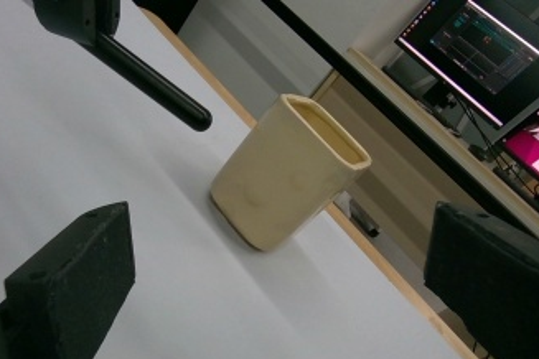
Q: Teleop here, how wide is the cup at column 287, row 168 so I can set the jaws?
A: About 8.1 centimeters, judging by the image.
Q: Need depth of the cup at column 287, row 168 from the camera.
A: That's 26.5 centimeters.
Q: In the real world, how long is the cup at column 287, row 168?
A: My estimate is 13.2 centimeters.
